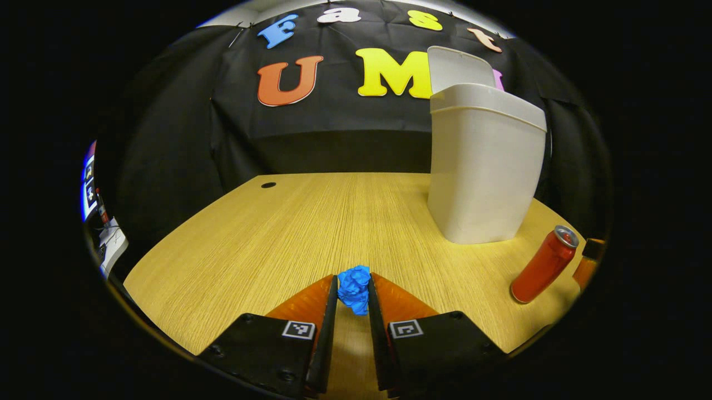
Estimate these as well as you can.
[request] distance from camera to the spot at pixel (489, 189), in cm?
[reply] Looks like 19.9 cm.
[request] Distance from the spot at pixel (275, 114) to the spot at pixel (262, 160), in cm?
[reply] Somewhere around 22.4 cm.
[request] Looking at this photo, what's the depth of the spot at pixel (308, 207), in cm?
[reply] Roughly 38.0 cm from the viewpoint.
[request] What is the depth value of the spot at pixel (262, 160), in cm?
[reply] Its depth is about 64.8 cm.
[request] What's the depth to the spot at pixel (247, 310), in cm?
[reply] The spot at pixel (247, 310) sits about 13.9 cm away.
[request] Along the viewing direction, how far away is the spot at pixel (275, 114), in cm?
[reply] About 57.0 cm.
